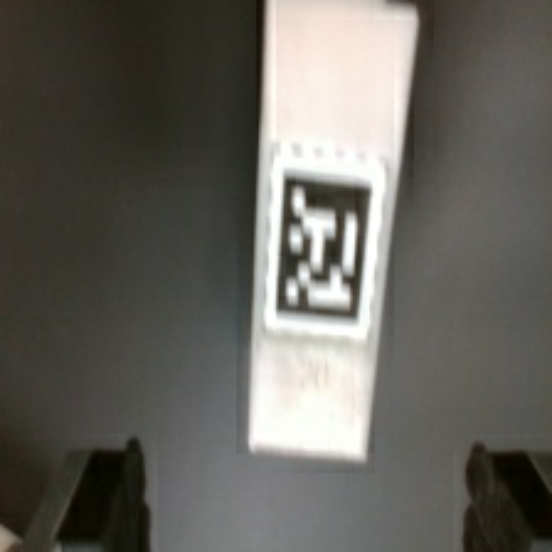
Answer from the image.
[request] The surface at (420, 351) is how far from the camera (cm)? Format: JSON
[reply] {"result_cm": 13.1}
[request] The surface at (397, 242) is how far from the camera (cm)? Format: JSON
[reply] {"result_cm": 12.3}
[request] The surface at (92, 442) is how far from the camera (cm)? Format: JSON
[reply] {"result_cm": 12.8}
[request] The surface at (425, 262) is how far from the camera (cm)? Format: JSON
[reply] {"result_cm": 12.5}
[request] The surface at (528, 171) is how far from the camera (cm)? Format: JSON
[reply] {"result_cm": 12.1}
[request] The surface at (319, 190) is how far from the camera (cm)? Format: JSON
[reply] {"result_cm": 8.6}
